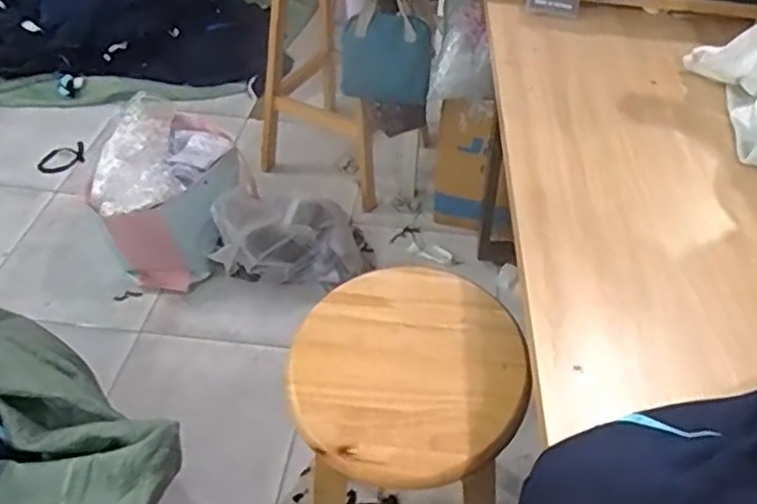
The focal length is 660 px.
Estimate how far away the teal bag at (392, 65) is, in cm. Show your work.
Endpoints: (340, 55), (433, 55)
True size: about 20.3 cm
Apparent size = 433 - 340 = 93 px
Depth = focal length * true size / apparent size = 660 * 20.3 / 93 = 144.1 cm
